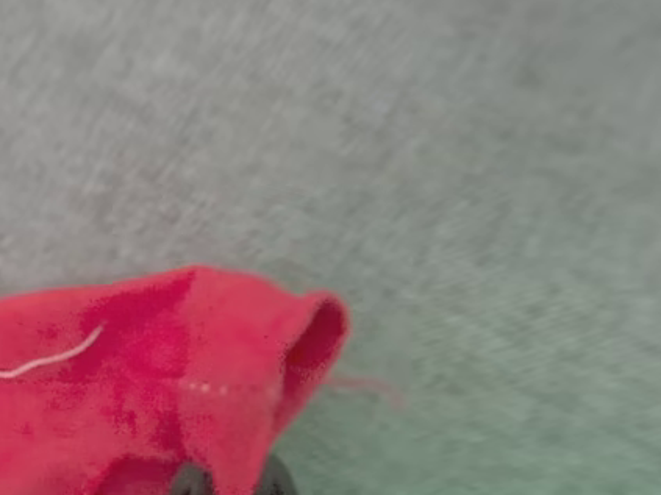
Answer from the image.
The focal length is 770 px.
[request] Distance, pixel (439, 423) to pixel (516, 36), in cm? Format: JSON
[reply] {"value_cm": 6.5}
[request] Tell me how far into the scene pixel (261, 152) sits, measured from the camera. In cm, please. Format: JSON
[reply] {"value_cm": 13.0}
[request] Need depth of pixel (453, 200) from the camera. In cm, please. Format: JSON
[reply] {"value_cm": 13.0}
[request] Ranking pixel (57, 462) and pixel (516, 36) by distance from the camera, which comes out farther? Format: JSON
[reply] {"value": "pixel (516, 36)"}
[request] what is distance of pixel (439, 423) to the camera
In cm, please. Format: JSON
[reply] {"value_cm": 12.2}
